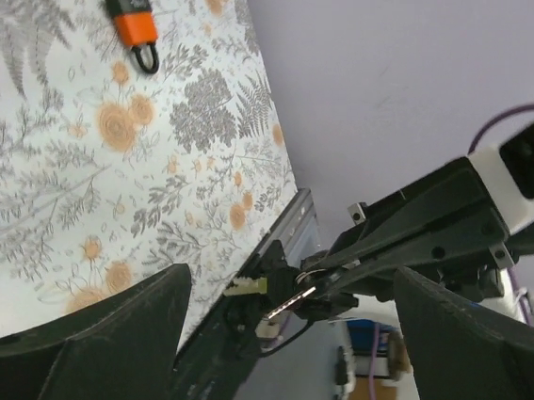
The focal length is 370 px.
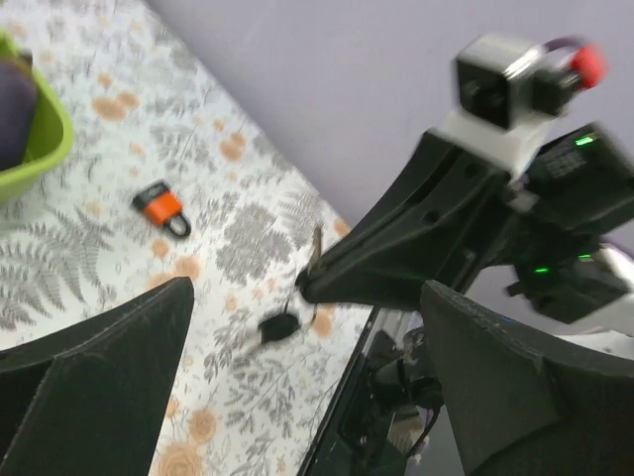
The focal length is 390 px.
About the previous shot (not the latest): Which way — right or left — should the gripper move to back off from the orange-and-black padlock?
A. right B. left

A. right

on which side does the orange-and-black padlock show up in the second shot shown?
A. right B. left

B. left

